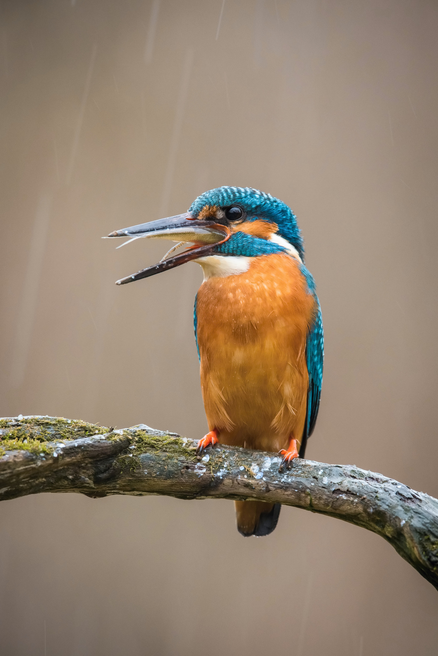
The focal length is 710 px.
Question: How far back from the lens is the common kingfisher (centimeters)?
Answer: 26.1 cm

Question: How much farther off is the spot at pixel (234, 471) than the spot at pixel (11, 469) (centimeters)?
Answer: 4.0 cm

Question: I want to know how far the spot at pixel (239, 292) is from the camera. [centimeters]
Answer: 26.6 cm

